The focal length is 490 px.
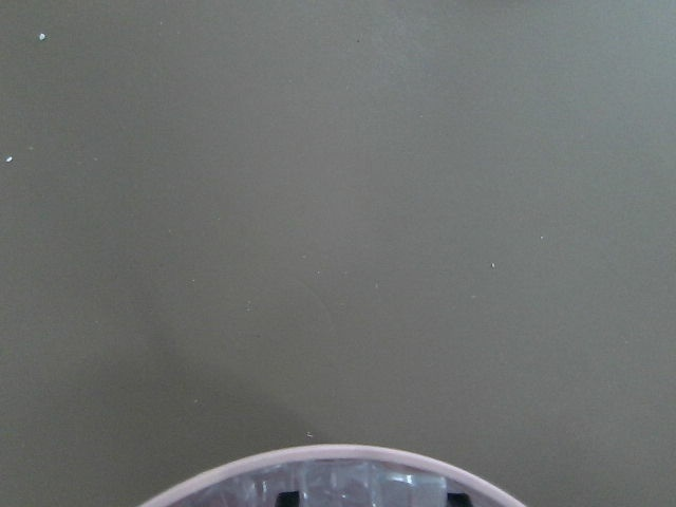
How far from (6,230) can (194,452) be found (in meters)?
0.133

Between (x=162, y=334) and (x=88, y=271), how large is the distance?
4.5cm

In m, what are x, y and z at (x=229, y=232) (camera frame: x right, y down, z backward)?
(-0.053, -0.011, -0.240)

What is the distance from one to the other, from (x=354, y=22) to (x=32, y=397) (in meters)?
0.244

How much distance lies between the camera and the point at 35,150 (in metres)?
0.233

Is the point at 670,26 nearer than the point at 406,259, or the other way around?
the point at 406,259

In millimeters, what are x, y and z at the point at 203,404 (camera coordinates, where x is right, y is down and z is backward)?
(-62, 68, -226)

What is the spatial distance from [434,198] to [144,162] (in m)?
0.148

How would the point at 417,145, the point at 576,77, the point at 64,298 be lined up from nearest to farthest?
1. the point at 64,298
2. the point at 417,145
3. the point at 576,77

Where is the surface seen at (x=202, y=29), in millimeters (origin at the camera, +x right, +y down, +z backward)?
(-71, -118, -255)

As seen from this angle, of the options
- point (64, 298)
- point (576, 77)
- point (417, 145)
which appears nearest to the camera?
point (64, 298)

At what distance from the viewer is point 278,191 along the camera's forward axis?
0.247 metres

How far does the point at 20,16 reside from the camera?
0.795ft

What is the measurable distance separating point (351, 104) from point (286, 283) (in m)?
0.102

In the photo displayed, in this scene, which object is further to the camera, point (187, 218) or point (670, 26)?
point (670, 26)

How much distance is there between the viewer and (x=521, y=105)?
276mm

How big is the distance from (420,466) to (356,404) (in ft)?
0.219

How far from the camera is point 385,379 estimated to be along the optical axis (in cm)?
24.0

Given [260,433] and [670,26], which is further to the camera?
[670,26]

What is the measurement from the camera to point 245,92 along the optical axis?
253 mm

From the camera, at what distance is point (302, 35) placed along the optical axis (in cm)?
26.3

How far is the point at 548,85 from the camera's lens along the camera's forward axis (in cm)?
28.1

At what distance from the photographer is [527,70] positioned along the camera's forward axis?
0.281 metres
